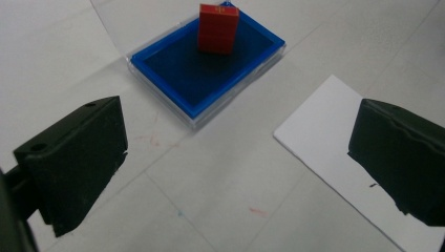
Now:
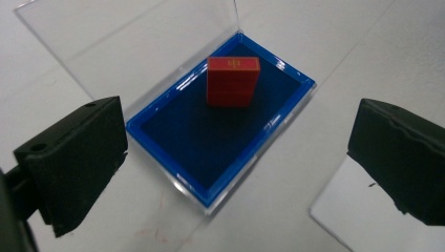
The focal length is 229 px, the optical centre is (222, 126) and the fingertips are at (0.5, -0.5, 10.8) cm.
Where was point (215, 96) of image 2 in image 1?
[204, 39]
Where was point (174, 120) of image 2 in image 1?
[171, 58]
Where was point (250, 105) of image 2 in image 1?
[231, 53]
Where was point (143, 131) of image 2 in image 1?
[145, 64]
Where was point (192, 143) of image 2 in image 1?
[184, 75]
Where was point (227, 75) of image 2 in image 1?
[214, 19]
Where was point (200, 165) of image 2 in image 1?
[190, 90]
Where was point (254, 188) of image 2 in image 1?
[231, 115]
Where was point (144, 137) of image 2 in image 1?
[146, 67]
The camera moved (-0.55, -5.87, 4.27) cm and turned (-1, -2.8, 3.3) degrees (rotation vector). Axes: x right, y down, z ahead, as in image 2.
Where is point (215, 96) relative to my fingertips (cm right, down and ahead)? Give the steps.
Same point in image 1: (204, 39)
Lens distortion: small
Corrected for the turn = (204, 39) rotated by (1, 2.8, -3.3) degrees = (210, 36)
Disparity in y = 36 - 96 = -60 px
Pixels from centre = 36 - 126 = -90 px
Depth = (focal length * move down - pixels from centre * move ahead) / disparity = (229 * (-5.87) - (-90) * 4.27) / (-60) = (-1344.23 - (-384.3)) / (-60) = -959.93 / (-60) = 16.0 cm
Right of the camera = (x - centre x) * depth / focal length = (215 - 222) * 16.0 / 229 = -0.5 cm
Down from the camera = (y - centre y) * depth / focal length = (96 - 126) * 16.0 / 229 = -2.1 cm
Offset = (right, down, depth) - fingertips = (-0.5, -2.1, 16.0) - (0.5, -0.5, 10.8) = (-1.0, -1.6, 5.2) cm
Between the fingers? no
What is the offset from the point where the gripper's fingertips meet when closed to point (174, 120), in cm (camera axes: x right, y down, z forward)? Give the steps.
Same point in image 1: (171, 58)
Lens distortion: small
Corrected for the turn = (171, 58) rotated by (1, 2.8, -3.3) degrees = (178, 57)
Disparity in y = 57 - 120 = -63 px
Pixels from centre = 57 - 126 = -69 px
Depth = (focal length * move down - pixels from centre * move ahead) / disparity = (229 * (-5.87) - (-69) * 4.27) / (-63) = (-1344.23 - (-294.63)) / (-63) = -1049.6 / (-63) = 16.7 cm
Right of the camera = (x - centre x) * depth / focal length = (174 - 222) * 16.7 / 229 = -3.5 cm
Down from the camera = (y - centre y) * depth / focal length = (120 - 126) * 16.7 / 229 = -0.4 cm
Offset = (right, down, depth) - fingertips = (-3.5, -0.4, 16.7) - (0.5, -0.5, 10.8) = (-4.0, 0.1, 5.9) cm
Between the fingers? no
